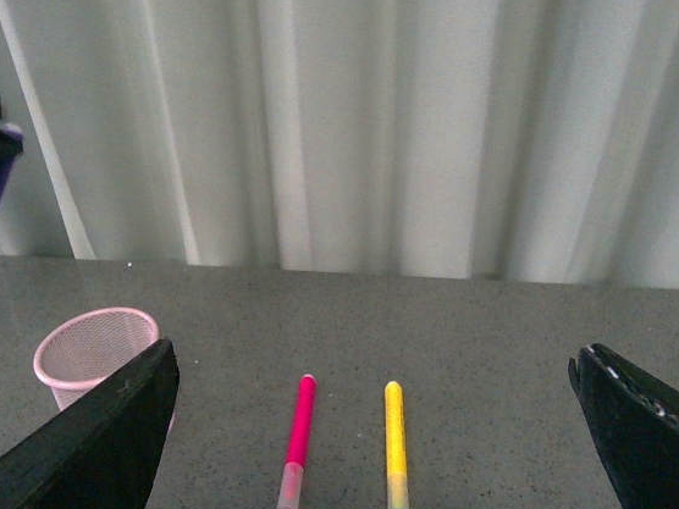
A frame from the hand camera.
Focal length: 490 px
Tell me the distance between point x=120, y=322 and point x=639, y=182. Use inches. 23.3
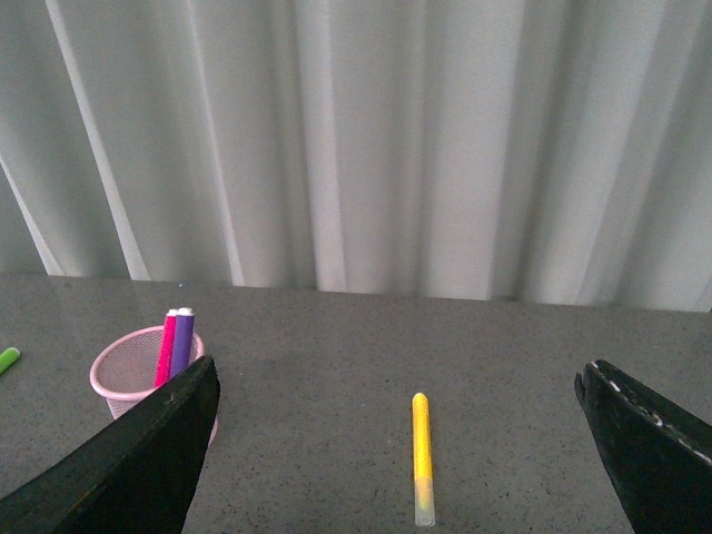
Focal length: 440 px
Tell me the distance between point x=86, y=246 and point x=448, y=58. Use inches. 23.9
